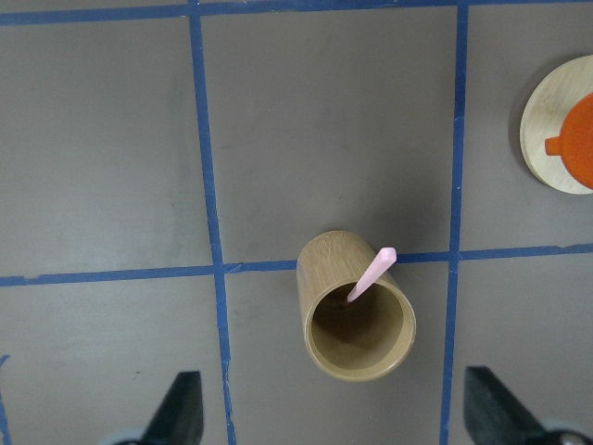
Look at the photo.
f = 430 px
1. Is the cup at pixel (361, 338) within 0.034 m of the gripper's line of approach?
no
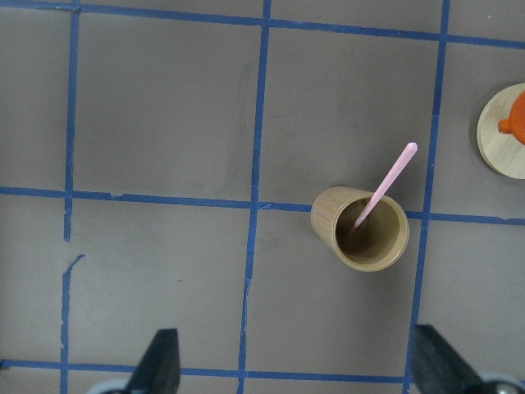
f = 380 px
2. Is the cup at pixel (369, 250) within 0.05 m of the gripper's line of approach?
no
